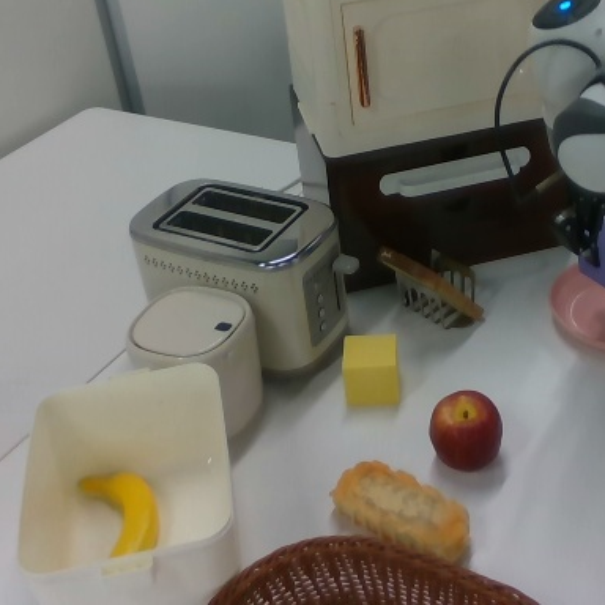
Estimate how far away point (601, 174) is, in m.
0.872
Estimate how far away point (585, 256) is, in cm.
114.7
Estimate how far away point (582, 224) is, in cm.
112.5
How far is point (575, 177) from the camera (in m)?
0.898
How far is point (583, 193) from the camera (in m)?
1.068
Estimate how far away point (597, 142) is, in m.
0.855
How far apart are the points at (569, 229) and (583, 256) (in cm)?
7.3
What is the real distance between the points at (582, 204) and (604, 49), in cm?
21.9
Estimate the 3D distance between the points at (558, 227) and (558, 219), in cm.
0.9
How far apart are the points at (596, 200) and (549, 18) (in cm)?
25.3
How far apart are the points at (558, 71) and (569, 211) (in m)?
0.206
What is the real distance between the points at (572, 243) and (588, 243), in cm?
2.7
